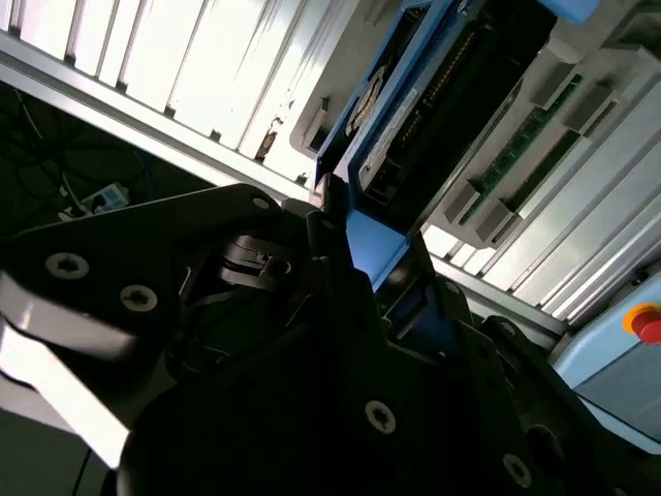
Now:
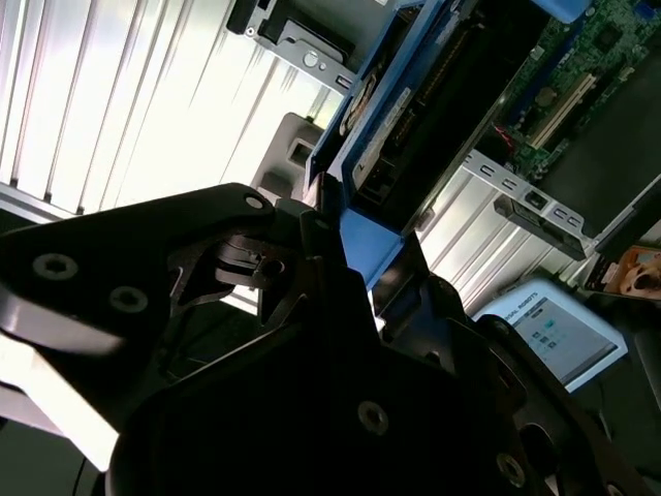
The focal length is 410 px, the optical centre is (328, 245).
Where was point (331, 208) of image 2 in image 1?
moved
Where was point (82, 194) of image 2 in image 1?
[73, 23]
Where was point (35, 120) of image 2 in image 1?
out of view
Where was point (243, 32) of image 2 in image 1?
out of view
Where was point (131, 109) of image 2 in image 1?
out of view
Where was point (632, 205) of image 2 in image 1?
out of view
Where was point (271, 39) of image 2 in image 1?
out of view
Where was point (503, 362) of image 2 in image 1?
on the gripper
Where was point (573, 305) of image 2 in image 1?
out of view
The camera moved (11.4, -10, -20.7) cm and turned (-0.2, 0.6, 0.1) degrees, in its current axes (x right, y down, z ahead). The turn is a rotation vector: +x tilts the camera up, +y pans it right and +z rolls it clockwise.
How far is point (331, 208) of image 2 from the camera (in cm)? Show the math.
Same point in image 1: it moved, so can't triangulate
Estimated depth ~ 13.1 cm
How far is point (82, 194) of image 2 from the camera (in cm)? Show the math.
Same point in image 1: (73, 23)
Lens distortion: small
Without the rotation = (73, 23) rotated by (0.2, -0.6, -0.1) degrees = (66, 20)
Disparity in y = 20 - 194 = -174 px
Pixels from centre = 20 - 245 = -225 px
Depth = (focal length * move down - pixels from centre * move ahead) / disparity = (410 * (-10) - (-225) * (-20.7)) / (-174) = (-4100 - 4657.5) / (-174) = -8757.5 / (-174) = 50.3 cm
